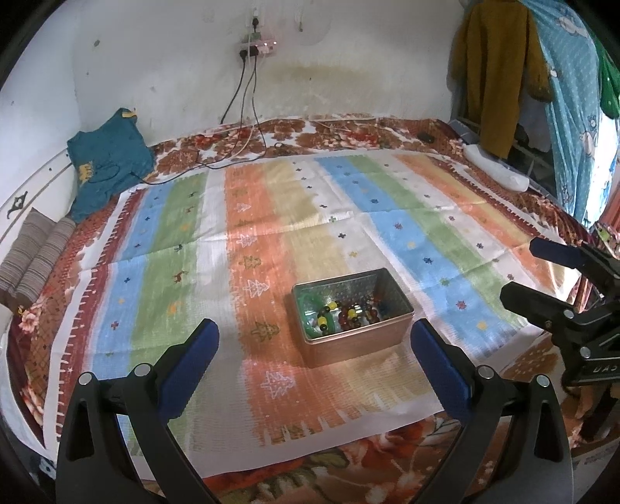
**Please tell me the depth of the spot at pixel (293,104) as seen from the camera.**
98.3 cm

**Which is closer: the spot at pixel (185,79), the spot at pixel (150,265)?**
the spot at pixel (150,265)

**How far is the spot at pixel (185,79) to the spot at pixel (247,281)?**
103.2 cm

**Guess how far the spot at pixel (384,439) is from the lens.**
17.1 cm

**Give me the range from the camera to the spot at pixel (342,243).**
47.4 cm

